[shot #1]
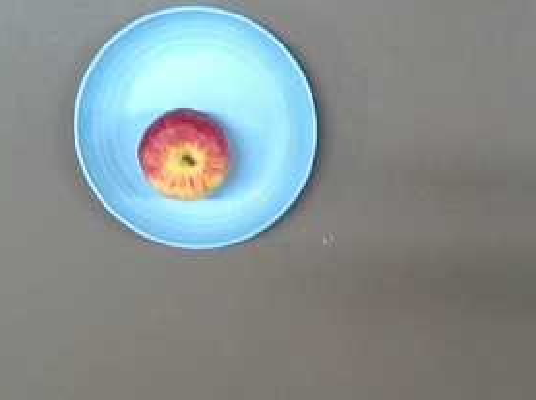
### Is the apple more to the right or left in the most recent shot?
left

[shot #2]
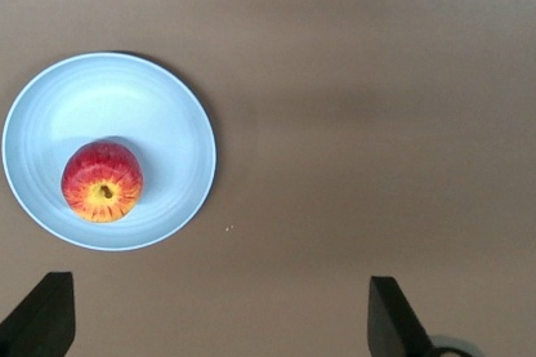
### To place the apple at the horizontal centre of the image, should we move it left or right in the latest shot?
right

